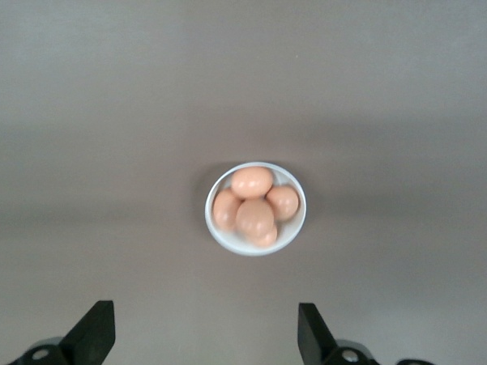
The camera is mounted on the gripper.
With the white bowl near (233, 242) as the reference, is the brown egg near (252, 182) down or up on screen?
Up
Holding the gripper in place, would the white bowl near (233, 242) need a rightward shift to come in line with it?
No
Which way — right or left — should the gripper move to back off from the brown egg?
Left
